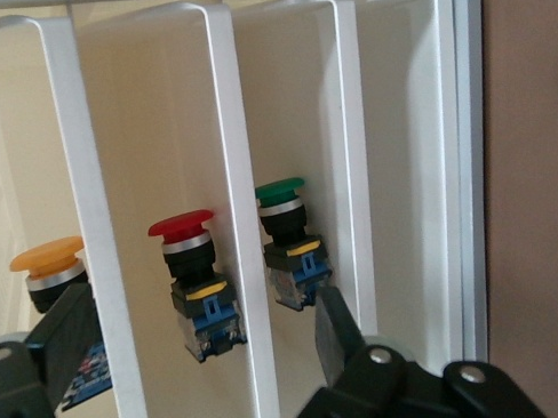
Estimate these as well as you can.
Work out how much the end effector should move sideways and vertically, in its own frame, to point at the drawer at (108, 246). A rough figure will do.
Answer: left 4 cm, up 2 cm
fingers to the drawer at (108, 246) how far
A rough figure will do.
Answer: 5 cm
